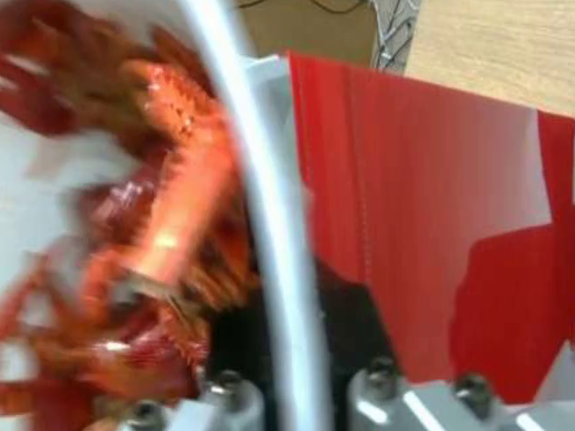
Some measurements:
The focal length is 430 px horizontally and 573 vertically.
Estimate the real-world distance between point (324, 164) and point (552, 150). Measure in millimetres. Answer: About 137 mm apart.
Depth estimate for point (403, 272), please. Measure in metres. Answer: 0.189 m, roughly.
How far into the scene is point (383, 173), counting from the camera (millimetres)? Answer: Looks like 183 mm.
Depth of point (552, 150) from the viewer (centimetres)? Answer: Close to 23.5 cm.
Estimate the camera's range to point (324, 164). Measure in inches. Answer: The depth is 6.8 in.
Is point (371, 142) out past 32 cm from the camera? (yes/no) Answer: No
